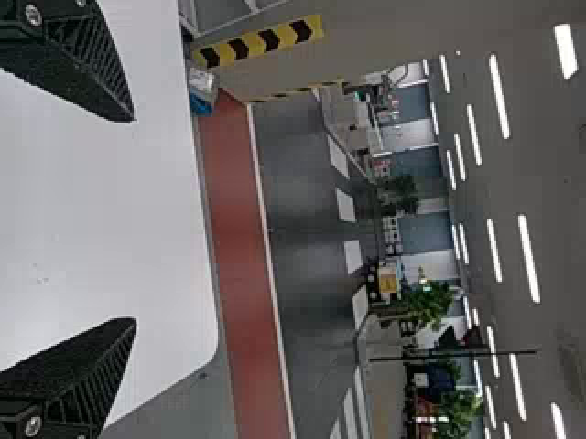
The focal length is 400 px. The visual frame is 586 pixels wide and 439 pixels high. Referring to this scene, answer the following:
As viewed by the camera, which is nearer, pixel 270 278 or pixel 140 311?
pixel 140 311

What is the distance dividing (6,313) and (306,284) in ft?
13.102

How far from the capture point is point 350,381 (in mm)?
5484

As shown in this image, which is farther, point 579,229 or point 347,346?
point 347,346

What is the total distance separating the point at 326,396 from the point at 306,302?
3.612 feet

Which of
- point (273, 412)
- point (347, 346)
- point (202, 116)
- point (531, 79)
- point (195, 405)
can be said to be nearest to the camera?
point (195, 405)

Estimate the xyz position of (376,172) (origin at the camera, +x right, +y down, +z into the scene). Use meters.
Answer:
(2.411, -1.351, 11.524)

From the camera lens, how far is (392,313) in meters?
8.568

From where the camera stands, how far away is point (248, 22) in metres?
2.229

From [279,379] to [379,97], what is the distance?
8.356 m

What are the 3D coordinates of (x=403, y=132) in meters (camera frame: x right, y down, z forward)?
(3.090, -2.427, 11.081)

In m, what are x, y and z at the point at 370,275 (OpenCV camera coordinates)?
(1.788, 1.284, 9.155)

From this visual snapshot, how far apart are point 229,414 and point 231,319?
0.543 meters

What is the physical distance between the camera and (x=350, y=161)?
30.726ft

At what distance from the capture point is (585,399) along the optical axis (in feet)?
14.658

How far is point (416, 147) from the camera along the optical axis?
11043 millimetres

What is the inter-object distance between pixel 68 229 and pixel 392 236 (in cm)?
1178.1

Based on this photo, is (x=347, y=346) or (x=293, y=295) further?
(x=347, y=346)

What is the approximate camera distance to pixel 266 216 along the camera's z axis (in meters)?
3.387

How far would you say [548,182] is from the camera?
4596mm

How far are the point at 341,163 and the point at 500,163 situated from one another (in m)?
2.879

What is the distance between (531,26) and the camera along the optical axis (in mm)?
2467

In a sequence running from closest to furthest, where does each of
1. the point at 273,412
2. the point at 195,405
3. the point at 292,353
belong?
1. the point at 195,405
2. the point at 273,412
3. the point at 292,353
